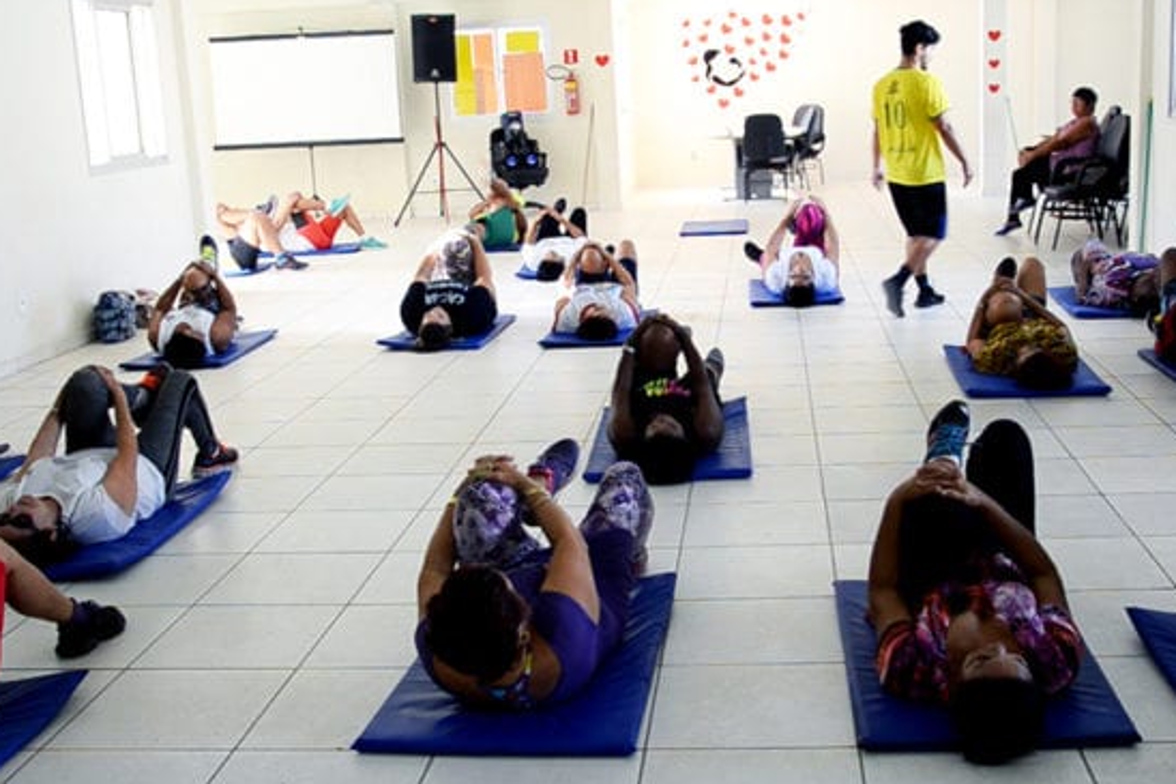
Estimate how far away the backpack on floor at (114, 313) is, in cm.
807.8
